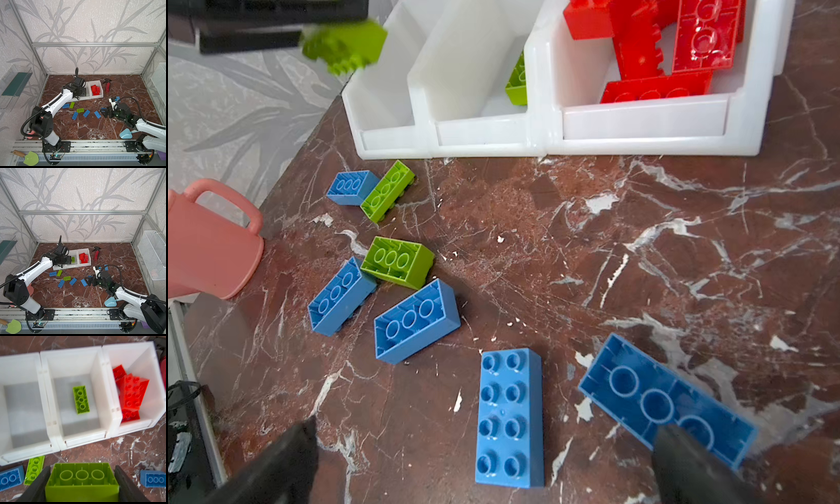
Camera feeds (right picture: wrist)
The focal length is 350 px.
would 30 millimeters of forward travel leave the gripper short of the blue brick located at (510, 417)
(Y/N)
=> Y.
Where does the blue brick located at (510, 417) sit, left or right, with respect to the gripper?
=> right
